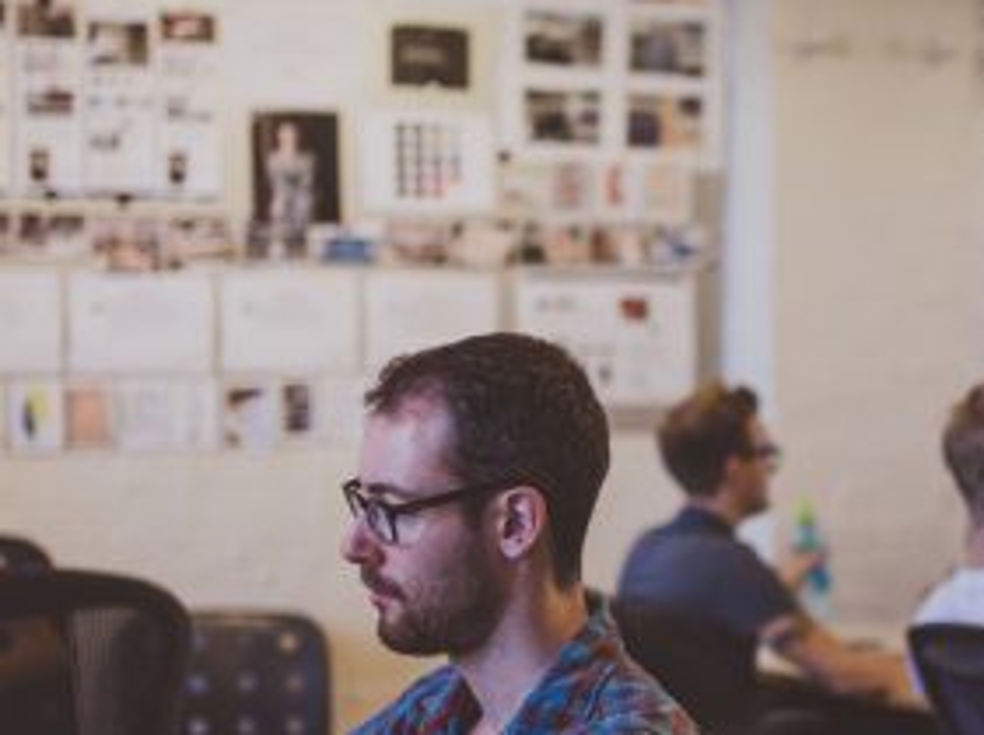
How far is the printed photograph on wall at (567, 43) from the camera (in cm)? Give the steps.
Edge pixels: (522, 37), (603, 43)
True span: about 18.4 cm
Span in pixels = sqrt((603 - 522)^2 + (43 - 37)^2) = 81 px
Focal length: about 2910 px
Depth = focal length * true span / span in pixels = 2910 * 18.4 / 81 = 661.0 cm
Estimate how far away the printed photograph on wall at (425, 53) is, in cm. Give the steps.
Edge pixels: (388, 57), (472, 57)
True span: about 18.5 cm
Span in pixels = 472 - 388 = 84 px
Depth = focal length * true span / span in pixels = 2910 * 18.5 / 84 = 640.9 cm
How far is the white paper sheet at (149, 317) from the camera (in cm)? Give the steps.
Edge pixels: (67, 323), (215, 323)
True span: about 31.4 cm
Span in pixels = 215 - 67 = 148 px
Depth = focal length * true span / span in pixels = 2910 * 31.4 / 148 = 617.4 cm
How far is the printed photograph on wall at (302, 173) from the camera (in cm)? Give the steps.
Edge pixels: (296, 110), (296, 252)
True span: about 30.8 cm
Span in pixels = 252 - 110 = 142 px
Depth = focal length * true span / span in pixels = 2910 * 30.8 / 142 = 631.2 cm
